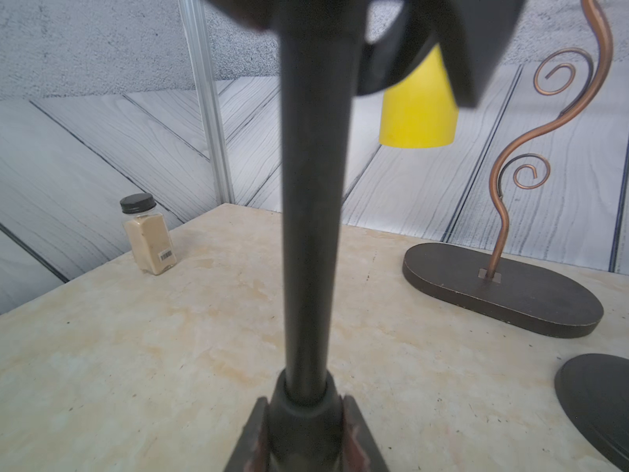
Q1. From this vantage point, how far off is pixel [594, 161]?
(A) 170.4 cm
(B) 81.5 cm
(C) 38.9 cm
(D) 356.5 cm
A1. C

Q2. How far are pixel [70, 419] and pixel [159, 297] from each other?
(A) 15.3 cm
(B) 32.4 cm
(C) 7.2 cm
A2. A

Q3. Is pixel [240, 257] at less than 60 cm from the camera?
(A) Yes
(B) No
A3. A

Q4. what is distance of pixel [70, 419] to the camera
(A) 14.4 cm
(B) 9.7 cm
(C) 21.3 cm
A4. C

Q5. How far do you reckon pixel [466, 325] is from pixel [594, 161]?
(A) 230.3 cm
(B) 59.6 cm
(C) 30.3 cm
(D) 117.1 cm
A5. C

Q6. Report the point-to-point distance between pixel [597, 120] and pixel [240, 257].
(A) 114.2 cm
(B) 242.2 cm
(C) 53.9 cm
(D) 25.4 cm
A6. C

Q7. Distance of pixel [597, 120] from the lens?
(A) 73.2 cm
(B) 142.4 cm
(C) 277.1 cm
(D) 37.6 cm
A7. D

Q8. Say whether pixel [159, 297] is located less than 80 cm from the camera that shot this.
(A) No
(B) Yes
A8. B

